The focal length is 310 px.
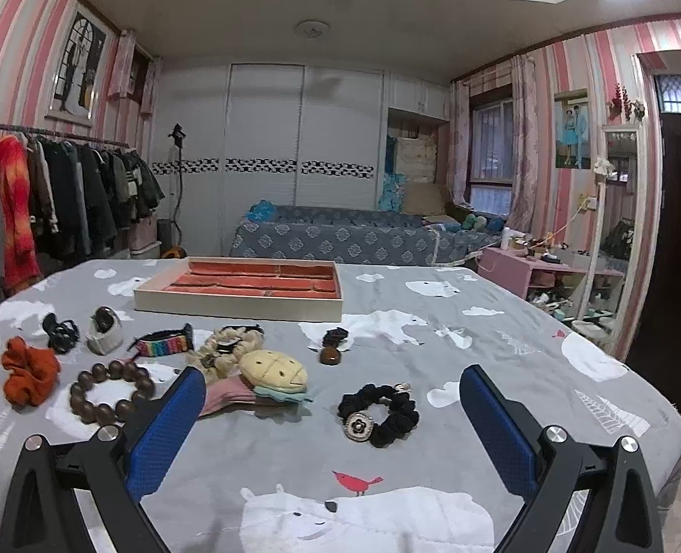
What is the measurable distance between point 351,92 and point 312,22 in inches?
49.68

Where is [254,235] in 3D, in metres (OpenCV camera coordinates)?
(-0.505, -0.246, 1.766)

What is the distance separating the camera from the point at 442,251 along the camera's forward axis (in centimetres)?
203.1

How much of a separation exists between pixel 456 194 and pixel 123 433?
3986 mm

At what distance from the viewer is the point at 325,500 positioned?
15.9 centimetres

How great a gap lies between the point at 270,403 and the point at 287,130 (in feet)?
12.49

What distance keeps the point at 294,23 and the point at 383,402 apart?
3511 millimetres

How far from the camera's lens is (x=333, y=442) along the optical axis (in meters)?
0.21

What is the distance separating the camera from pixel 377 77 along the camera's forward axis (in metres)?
3.44

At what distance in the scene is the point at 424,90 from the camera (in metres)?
3.58

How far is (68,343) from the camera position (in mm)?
268

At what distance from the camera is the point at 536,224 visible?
235.1 cm

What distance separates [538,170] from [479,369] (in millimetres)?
2934

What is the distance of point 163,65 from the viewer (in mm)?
2838

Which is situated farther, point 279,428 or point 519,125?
point 519,125

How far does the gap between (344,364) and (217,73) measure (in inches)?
162.53

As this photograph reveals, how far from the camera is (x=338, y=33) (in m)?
2.60

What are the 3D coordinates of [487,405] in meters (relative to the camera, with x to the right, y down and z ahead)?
(0.046, 0.039, 0.082)

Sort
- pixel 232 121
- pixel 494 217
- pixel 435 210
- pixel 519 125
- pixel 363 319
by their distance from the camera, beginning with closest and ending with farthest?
pixel 363 319, pixel 519 125, pixel 494 217, pixel 232 121, pixel 435 210

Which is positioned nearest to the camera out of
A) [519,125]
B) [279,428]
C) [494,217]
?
[279,428]

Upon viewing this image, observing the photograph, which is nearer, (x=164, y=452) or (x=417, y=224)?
(x=164, y=452)

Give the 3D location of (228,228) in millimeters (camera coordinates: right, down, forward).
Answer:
(-1396, -613, 3666)
